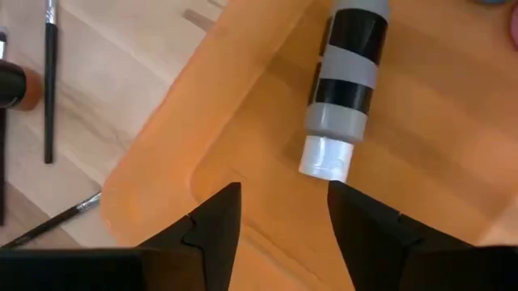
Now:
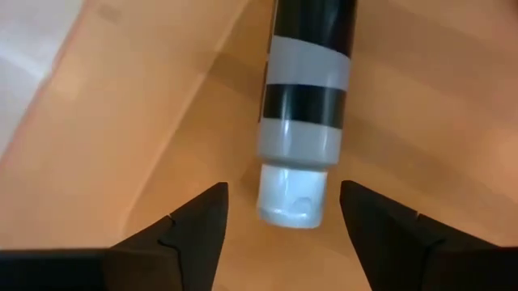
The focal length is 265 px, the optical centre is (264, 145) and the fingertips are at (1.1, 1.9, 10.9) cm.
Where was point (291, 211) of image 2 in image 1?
[327, 168]
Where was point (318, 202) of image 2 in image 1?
[346, 164]
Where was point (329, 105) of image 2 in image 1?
[360, 97]
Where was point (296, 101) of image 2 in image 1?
[336, 92]
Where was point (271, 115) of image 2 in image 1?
[316, 100]
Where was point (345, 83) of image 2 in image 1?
[373, 83]
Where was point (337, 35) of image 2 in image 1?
[370, 51]
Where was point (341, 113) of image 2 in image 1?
[368, 104]
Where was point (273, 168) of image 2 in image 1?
[315, 137]
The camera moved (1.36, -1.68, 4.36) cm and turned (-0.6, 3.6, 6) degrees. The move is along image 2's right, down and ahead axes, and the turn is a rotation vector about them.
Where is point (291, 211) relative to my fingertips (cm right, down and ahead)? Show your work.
In image 1: (327, 168)
Lens distortion: small
With the camera's turn undone = (327, 168) rotated by (0.6, -3.6, -6) degrees = (312, 159)
Shift in y = 159 − 211 = -52 px
Pixels from centre = 159 − 145 = 14 px
Depth = (focal length × move down − pixels from centre × move ahead) / shift = (265 × (-1.68) − 14 × 4.36) / (-52) = (-445.2 − 61.04) / (-52) = -506.24 / (-52) = 9.7 cm
Right of the camera = (x − centre x) × depth / focal length = (291 − 264) × 9.7 / 265 = 1.0 cm
Down from the camera = (y − centre y) × depth / focal length = (211 − 145) × 9.7 / 265 = 2.4 cm
Offset = (right, down, depth) − fingertips = (1.0, 2.4, 9.7) − (1.1, 1.9, 10.9) = (-0.1, 0.5, -1.2) cm
Would the fingertips close on that exact spot? yes
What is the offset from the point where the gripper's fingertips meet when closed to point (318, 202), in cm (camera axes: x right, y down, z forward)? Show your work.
In image 1: (346, 164)
Lens distortion: small
With the camera's turn undone = (346, 164) rotated by (0.6, -3.6, -6) degrees = (329, 153)
Shift in y = 153 − 202 = -49 px
Pixels from centre = 153 − 145 = 8 px
Depth = (focal length × move down − pixels from centre × move ahead) / shift = (265 × (-1.68) − 8 × 4.36) / (-49) = (-445.2 − 34.88) / (-49) = -480.08 / (-49) = 9.8 cm
Right of the camera = (x − centre x) × depth / focal length = (318 − 264) × 9.8 / 265 = 2.0 cm
Down from the camera = (y − centre y) × depth / focal length = (202 − 145) × 9.8 / 265 = 2.1 cm
Offset = (right, down, depth) − fingertips = (2.0, 2.1, 9.8) − (1.1, 1.9, 10.9) = (0.9, 0.2, -1.1) cm
Would the fingertips close on that exact spot? yes
